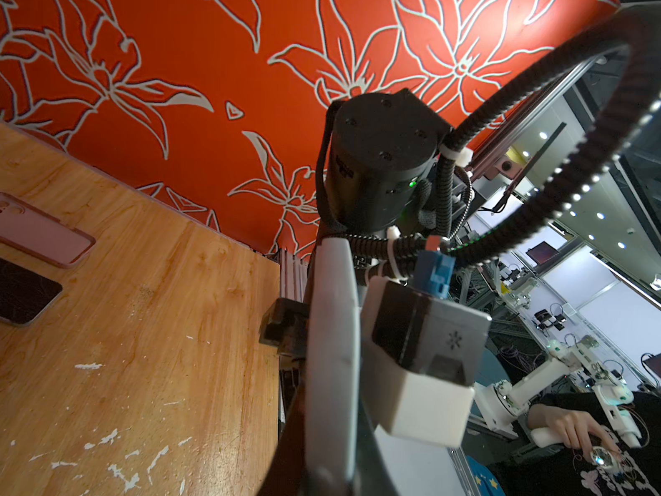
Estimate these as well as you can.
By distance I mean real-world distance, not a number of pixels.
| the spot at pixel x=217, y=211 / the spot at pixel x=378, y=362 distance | 75 centimeters. |
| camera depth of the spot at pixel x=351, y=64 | 61 centimeters. |
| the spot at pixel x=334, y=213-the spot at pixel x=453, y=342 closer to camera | The spot at pixel x=453, y=342. |
